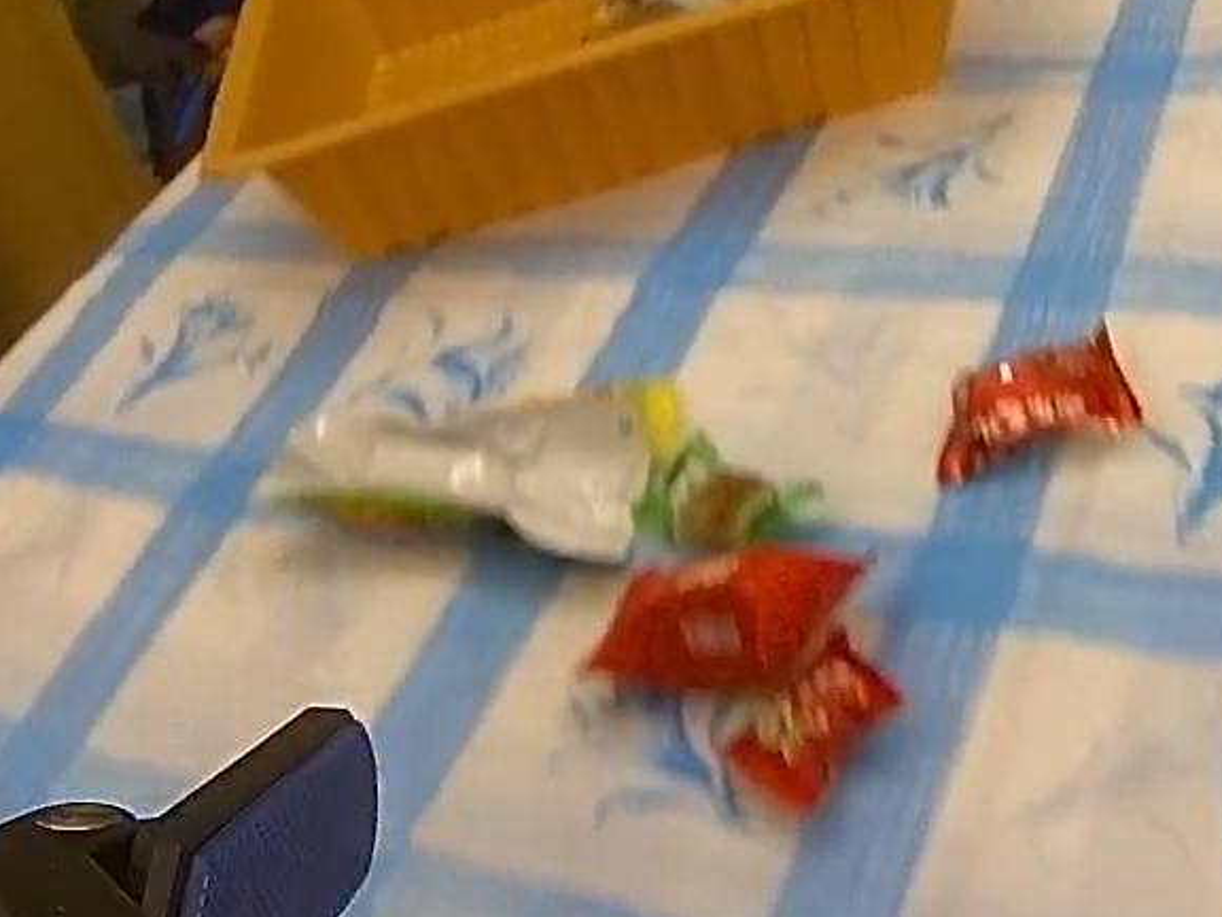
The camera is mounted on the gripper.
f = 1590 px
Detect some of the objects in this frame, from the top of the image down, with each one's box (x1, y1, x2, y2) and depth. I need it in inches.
red candy packet: [936, 323, 1144, 486]; 15.8 in
green candy packet: [636, 431, 821, 552]; 15.8 in
red candy packet: [583, 546, 866, 692]; 13.7 in
red candy packet: [721, 628, 902, 811]; 13.1 in

